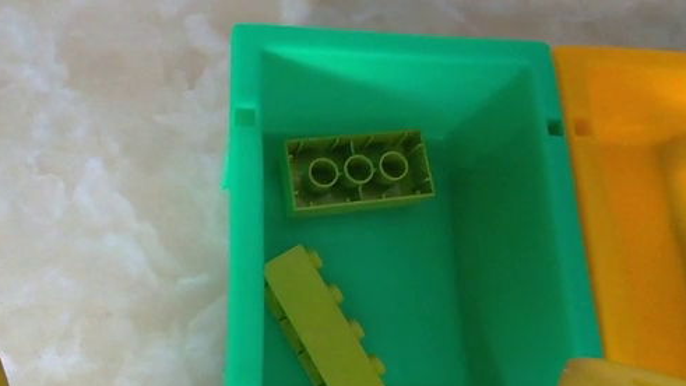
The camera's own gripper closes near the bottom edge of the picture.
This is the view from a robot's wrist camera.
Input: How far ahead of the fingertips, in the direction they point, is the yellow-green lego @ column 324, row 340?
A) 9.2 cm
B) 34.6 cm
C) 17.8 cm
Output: A
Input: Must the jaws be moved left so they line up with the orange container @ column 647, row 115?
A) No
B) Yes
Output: A
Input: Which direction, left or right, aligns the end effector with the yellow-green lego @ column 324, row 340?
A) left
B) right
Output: B
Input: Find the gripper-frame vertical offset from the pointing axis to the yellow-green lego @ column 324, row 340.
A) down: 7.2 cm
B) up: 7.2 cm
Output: A
